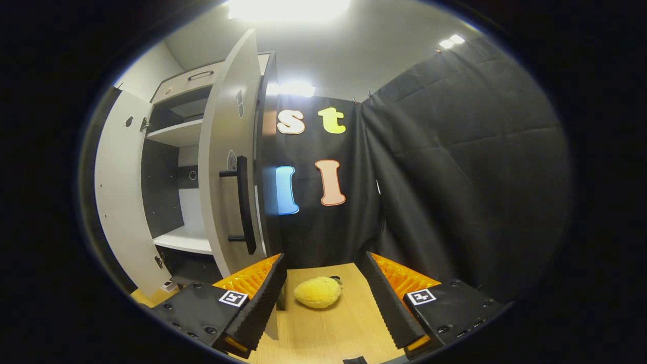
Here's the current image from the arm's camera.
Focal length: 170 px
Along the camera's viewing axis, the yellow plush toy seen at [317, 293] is 19 inches out.
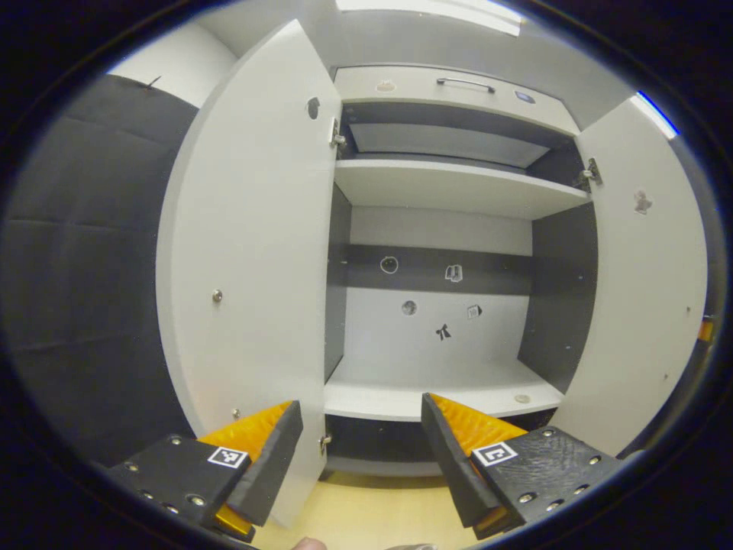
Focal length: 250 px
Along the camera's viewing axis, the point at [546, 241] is 20 inches out.
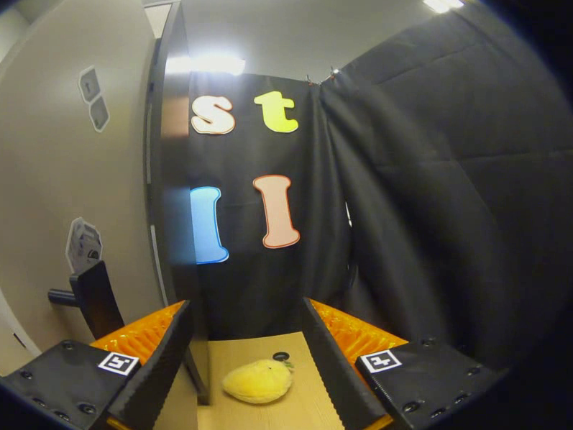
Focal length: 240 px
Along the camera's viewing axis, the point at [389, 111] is 29 inches out.
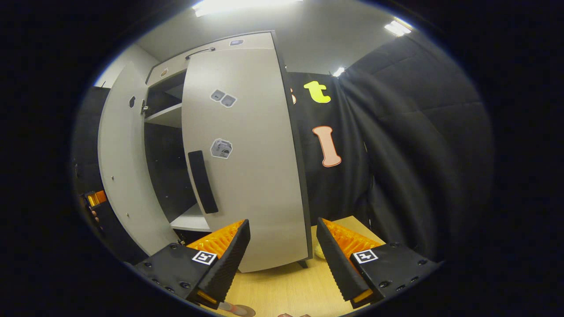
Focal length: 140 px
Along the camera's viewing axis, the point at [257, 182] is 13 inches out.
